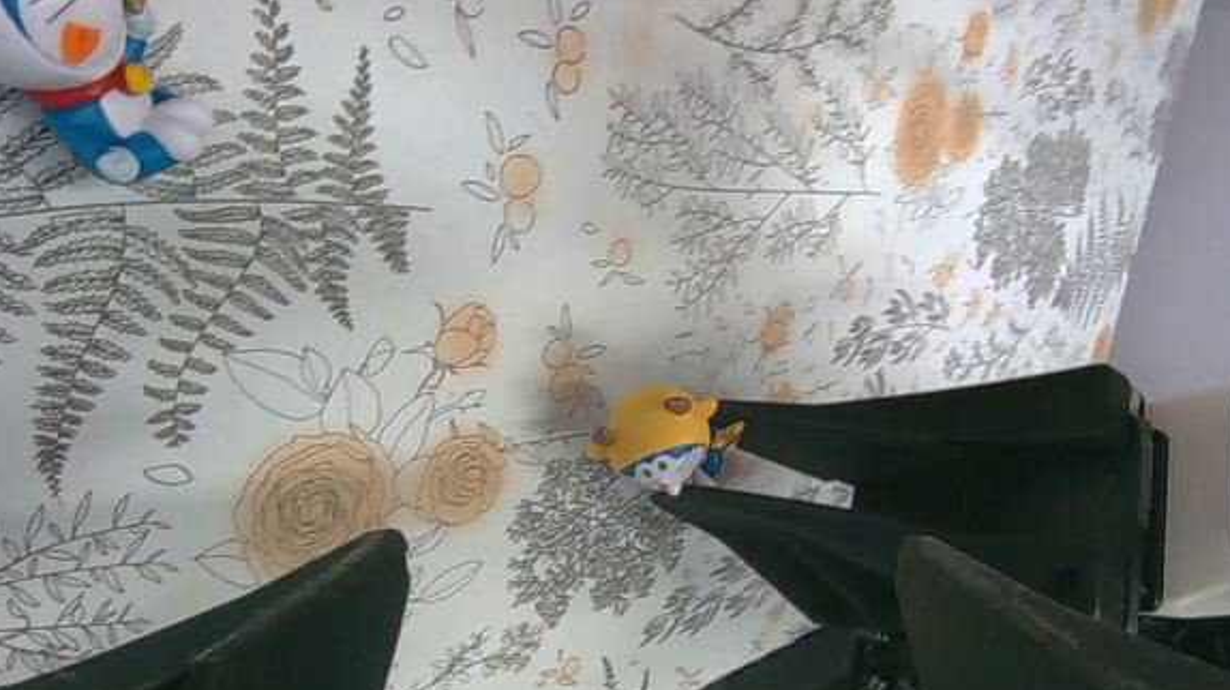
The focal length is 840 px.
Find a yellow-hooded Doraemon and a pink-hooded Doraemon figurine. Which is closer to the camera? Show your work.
Yellow-hooded Doraemon: pixel (658, 438), depth ≈ 22.4 cm
Pink-hooded Doraemon figurine: pixel (71, 24), depth ≈ 12.2 cm
Depths: 12.2 < 22.4
Answer: pink-hooded Doraemon figurine
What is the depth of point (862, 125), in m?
0.323
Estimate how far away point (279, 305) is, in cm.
18.2
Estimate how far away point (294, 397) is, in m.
0.191
